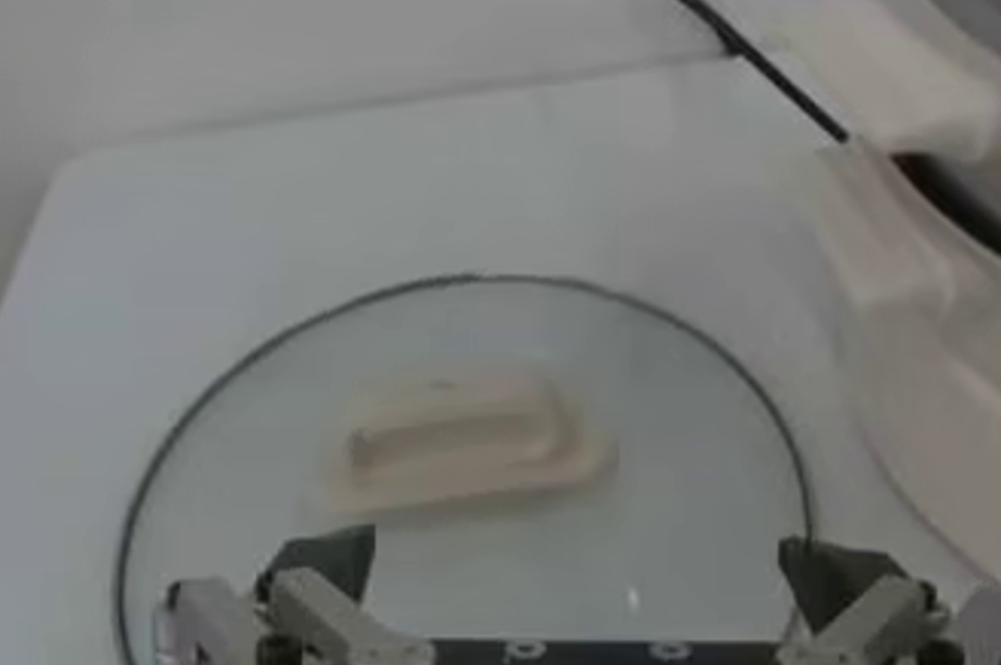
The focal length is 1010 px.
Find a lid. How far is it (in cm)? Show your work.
Pixel: (599, 468)
Opposite edges: (145, 484), (794, 446)
Apparent size = √((794 − 145)² + (484 − 446)²) = 650 px
Physical size ≈ 28.0 cm
Distance = focal length × physical size ÷ apparent size = 1010 × 28.0 ÷ 650 = 43.5 cm
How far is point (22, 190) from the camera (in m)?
0.647
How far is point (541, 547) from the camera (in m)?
0.399
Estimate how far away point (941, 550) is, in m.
0.391
